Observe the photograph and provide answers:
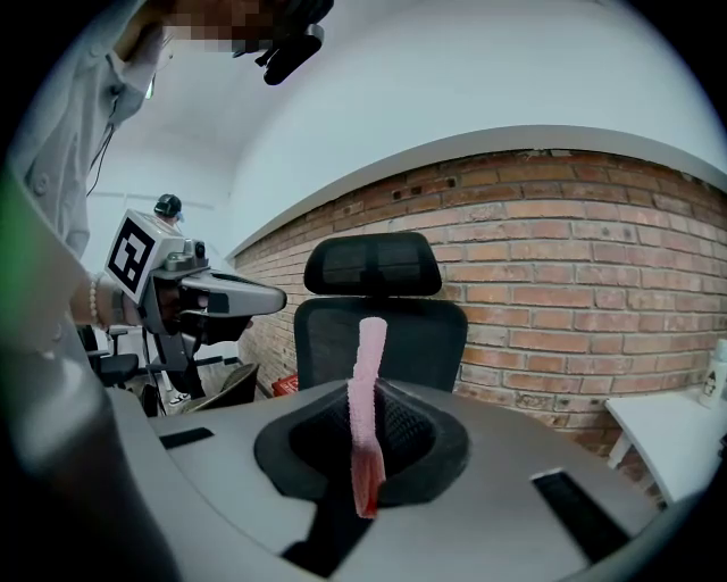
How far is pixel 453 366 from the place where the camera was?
420mm

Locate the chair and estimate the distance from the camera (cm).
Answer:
(382,313), 52.4 cm

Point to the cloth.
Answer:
(366, 397)

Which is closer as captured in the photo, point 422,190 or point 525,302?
point 525,302

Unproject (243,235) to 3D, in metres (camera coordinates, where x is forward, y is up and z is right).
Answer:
(1.274, 0.489, -1.089)

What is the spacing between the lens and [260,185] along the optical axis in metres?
1.073

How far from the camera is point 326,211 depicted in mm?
822

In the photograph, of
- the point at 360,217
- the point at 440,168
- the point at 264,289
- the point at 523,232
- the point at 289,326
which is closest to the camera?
the point at 264,289

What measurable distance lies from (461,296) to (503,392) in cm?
32.4

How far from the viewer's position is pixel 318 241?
0.855m

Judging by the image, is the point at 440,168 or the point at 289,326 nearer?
the point at 440,168

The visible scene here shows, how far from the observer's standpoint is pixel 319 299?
575 millimetres

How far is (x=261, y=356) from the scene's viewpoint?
135.1 cm

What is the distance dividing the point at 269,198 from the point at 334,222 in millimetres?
572

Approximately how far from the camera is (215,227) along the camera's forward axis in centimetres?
175.2

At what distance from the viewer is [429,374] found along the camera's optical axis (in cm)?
43.4

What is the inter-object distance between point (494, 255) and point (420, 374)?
0.398 metres

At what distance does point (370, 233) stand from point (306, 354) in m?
0.508

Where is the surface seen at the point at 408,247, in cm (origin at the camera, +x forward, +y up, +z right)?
(42.6, 11.4, 10.6)
